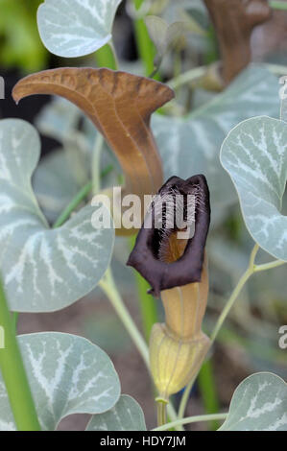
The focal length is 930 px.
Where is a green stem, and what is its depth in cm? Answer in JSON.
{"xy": [221, 320], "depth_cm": 22.2}
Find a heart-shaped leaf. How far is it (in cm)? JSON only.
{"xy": [212, 130], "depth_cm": 27.6}
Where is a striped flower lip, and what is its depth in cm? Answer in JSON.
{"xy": [164, 240], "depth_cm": 19.6}
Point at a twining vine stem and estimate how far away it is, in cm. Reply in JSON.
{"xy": [130, 323], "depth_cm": 25.5}
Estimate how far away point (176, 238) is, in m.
0.201
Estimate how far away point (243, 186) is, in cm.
19.6
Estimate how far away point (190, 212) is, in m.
0.195
